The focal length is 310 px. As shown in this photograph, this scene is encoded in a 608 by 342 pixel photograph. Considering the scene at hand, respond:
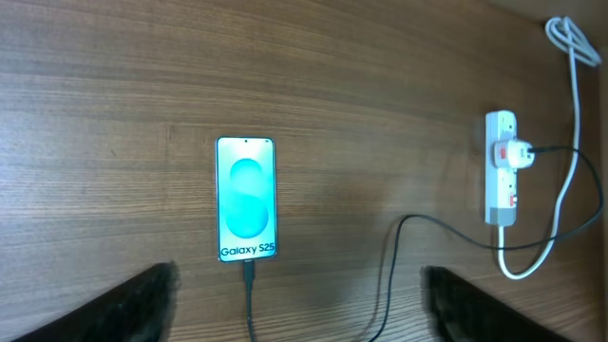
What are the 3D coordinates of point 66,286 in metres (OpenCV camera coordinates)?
(-0.232, 0.112, 0.296)

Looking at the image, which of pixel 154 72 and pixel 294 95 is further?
pixel 294 95

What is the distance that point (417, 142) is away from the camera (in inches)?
19.37

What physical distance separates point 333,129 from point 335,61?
0.098 meters

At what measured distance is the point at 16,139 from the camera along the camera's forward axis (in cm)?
28.6

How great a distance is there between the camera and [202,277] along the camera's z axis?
1.145 ft

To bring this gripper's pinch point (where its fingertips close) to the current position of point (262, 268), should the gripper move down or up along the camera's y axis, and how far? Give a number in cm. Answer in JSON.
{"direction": "down", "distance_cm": 8.5}

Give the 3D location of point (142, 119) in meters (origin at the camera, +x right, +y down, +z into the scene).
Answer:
(-0.175, -0.057, 0.330)

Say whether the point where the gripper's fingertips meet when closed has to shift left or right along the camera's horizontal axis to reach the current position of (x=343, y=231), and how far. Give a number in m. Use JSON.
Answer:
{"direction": "right", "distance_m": 0.055}

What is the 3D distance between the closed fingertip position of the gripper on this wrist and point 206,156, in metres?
0.289

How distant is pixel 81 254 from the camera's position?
0.302 m

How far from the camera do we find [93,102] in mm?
312

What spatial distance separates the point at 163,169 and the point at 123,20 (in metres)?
0.165

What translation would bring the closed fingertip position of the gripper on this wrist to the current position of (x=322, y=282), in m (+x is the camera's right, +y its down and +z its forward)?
(0.025, 0.115, 0.317)

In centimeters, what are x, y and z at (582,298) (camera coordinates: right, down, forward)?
(62.1, 28.3, 68.1)

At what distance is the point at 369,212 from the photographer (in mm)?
447

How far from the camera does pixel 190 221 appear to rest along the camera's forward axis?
346mm

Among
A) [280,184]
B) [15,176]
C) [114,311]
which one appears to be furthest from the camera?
[280,184]

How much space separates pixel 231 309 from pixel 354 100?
0.320 metres

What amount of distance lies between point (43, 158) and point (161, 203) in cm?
11.4

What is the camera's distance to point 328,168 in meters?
0.422

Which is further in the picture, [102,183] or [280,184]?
[280,184]

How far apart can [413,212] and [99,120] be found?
43.4 centimetres

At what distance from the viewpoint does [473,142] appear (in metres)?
0.548

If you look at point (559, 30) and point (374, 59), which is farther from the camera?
point (559, 30)

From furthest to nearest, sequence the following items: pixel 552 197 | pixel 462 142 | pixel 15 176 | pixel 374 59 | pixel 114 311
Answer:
pixel 552 197 → pixel 462 142 → pixel 374 59 → pixel 15 176 → pixel 114 311

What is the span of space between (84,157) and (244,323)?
0.254 metres
